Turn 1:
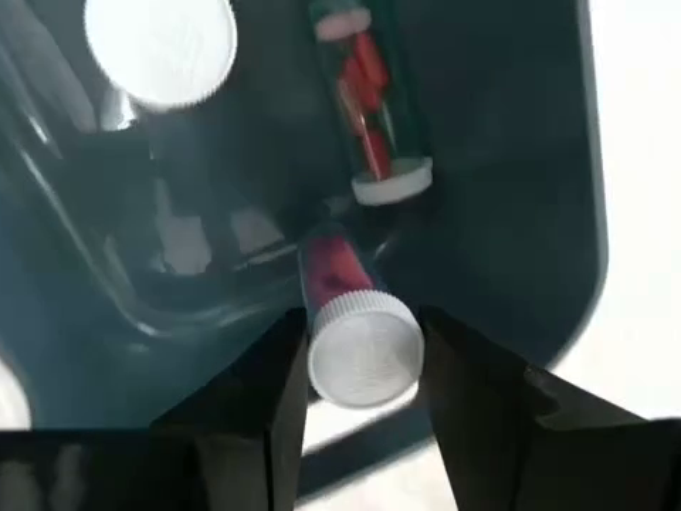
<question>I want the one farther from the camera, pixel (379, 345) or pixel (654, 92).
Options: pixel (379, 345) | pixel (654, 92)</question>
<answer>pixel (654, 92)</answer>
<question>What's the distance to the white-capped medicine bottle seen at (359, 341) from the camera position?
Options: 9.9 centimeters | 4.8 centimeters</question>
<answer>9.9 centimeters</answer>
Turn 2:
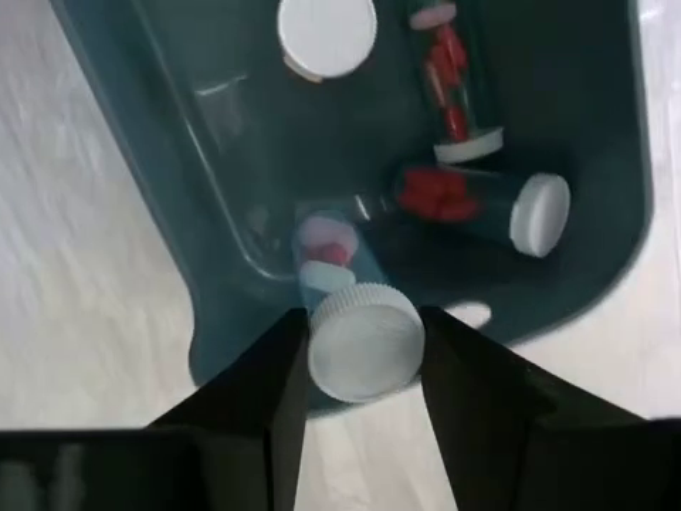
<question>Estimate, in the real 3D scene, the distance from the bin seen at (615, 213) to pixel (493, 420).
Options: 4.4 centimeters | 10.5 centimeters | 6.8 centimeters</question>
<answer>10.5 centimeters</answer>
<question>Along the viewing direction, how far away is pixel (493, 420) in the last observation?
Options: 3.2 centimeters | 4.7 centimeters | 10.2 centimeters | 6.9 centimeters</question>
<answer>6.9 centimeters</answer>
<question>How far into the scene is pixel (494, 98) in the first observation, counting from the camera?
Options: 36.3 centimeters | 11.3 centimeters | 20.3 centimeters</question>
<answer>11.3 centimeters</answer>
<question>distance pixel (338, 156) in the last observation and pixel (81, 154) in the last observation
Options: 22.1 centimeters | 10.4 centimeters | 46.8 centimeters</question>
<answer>10.4 centimeters</answer>
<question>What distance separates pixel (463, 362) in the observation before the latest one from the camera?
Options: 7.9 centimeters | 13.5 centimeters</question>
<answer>7.9 centimeters</answer>
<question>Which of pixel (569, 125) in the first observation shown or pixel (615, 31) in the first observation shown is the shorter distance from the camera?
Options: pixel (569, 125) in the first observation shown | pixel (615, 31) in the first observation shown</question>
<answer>pixel (569, 125) in the first observation shown</answer>
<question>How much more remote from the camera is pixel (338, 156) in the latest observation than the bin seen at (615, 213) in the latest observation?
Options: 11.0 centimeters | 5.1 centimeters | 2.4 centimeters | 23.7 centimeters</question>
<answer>5.1 centimeters</answer>
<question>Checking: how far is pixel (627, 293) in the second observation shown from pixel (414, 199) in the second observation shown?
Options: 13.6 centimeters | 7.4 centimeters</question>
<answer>13.6 centimeters</answer>
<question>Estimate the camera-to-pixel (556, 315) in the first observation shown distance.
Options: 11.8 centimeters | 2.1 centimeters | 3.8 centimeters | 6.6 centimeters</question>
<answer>11.8 centimeters</answer>
